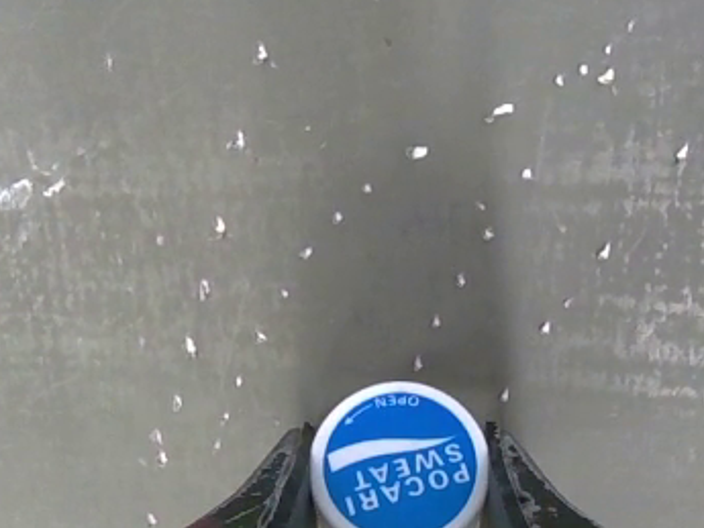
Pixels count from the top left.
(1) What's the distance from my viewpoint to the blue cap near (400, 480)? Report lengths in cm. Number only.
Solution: 11.6
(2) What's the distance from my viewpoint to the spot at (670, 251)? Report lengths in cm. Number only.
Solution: 13.5
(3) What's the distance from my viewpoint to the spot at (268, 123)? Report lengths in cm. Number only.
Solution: 14.2
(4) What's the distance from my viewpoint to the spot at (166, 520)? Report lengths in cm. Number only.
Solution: 16.1
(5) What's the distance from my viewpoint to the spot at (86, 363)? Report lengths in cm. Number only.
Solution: 15.6
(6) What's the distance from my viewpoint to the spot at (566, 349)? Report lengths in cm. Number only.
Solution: 14.1
